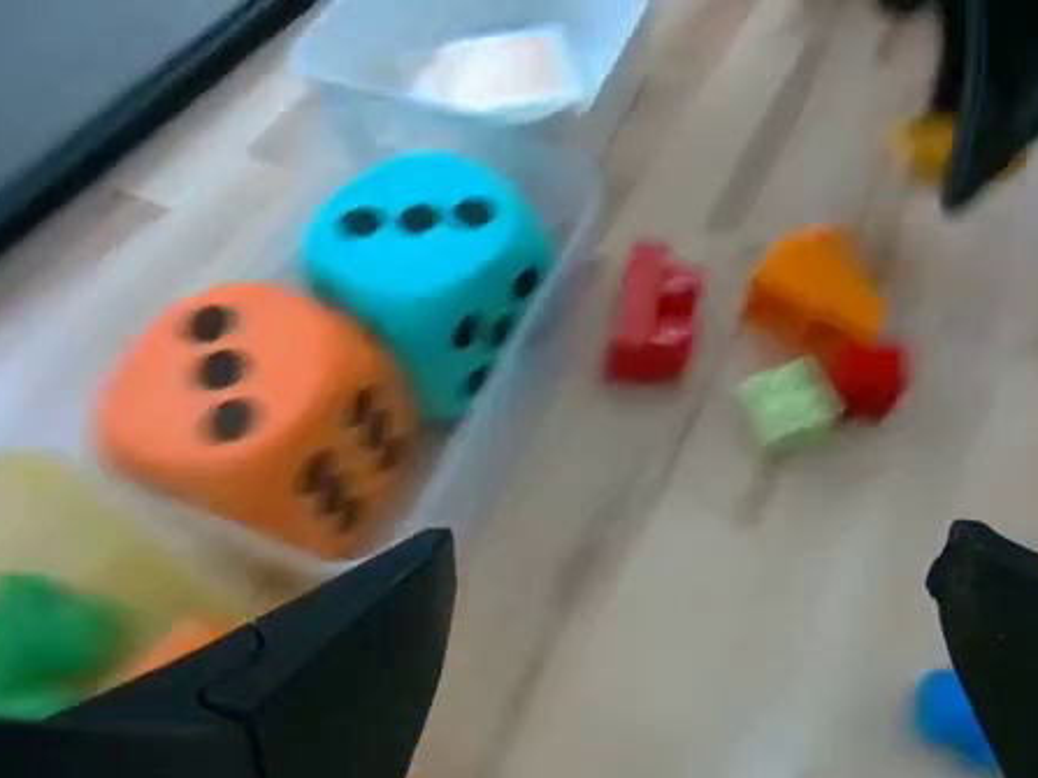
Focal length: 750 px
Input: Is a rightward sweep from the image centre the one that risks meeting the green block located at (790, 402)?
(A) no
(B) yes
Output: (B) yes
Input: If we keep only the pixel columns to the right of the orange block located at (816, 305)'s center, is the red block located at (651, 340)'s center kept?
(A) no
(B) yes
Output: (A) no
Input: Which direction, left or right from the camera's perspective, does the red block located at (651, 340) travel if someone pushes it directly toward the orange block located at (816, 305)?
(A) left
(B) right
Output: (B) right
